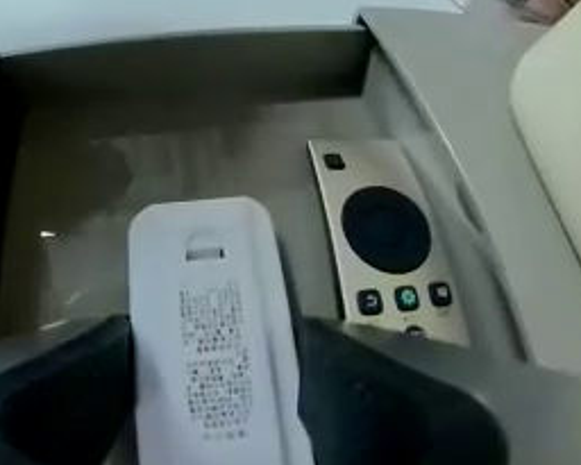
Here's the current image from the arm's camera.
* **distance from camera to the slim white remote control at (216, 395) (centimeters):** 10
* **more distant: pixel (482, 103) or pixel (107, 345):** pixel (482, 103)
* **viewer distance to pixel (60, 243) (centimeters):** 11
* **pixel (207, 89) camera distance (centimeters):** 15
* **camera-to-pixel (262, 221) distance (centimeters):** 12
